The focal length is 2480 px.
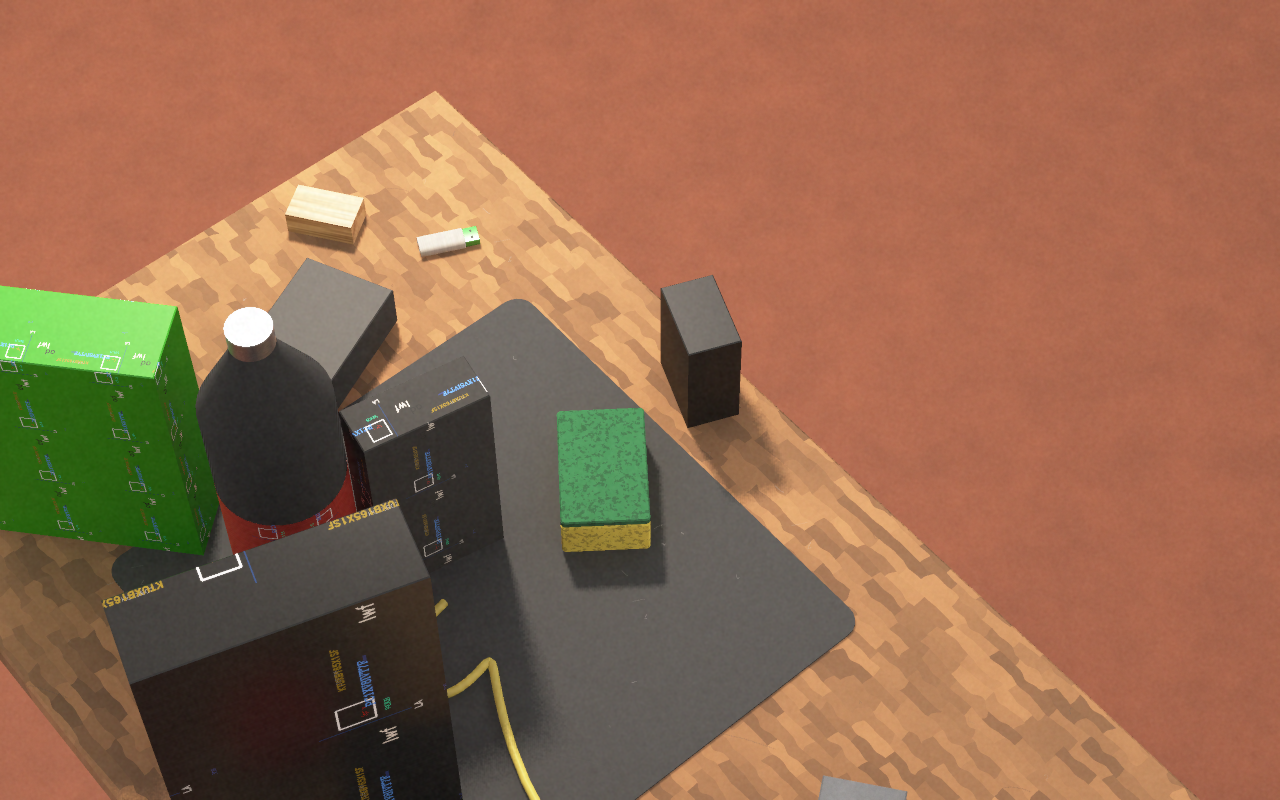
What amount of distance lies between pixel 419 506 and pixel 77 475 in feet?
0.787

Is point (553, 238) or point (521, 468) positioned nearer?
point (521, 468)

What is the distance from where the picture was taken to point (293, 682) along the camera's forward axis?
4.784 feet

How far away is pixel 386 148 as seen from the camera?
2.008m

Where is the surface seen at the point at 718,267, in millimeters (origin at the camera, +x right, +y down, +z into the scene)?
(87, -147, 2764)

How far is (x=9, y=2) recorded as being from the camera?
300.9 centimetres

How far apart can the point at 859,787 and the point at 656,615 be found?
8.47 inches

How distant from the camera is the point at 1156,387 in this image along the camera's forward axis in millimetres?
2664

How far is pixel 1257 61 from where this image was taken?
2938 millimetres

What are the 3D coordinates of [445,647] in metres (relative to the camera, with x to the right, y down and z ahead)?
(-0.136, 0.173, 1.738)

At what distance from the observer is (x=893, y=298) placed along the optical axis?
273.6 centimetres

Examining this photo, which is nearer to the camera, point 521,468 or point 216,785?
point 216,785

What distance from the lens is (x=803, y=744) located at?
1693 millimetres

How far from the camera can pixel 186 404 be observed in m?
1.691

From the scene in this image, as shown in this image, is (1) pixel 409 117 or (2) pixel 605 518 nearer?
(2) pixel 605 518

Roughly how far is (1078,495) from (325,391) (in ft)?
3.980

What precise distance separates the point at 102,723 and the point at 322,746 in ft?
0.812

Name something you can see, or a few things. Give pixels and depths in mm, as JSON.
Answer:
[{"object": "sponge", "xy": [603, 480], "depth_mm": 1770}, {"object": "box", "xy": [430, 460], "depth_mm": 1666}]
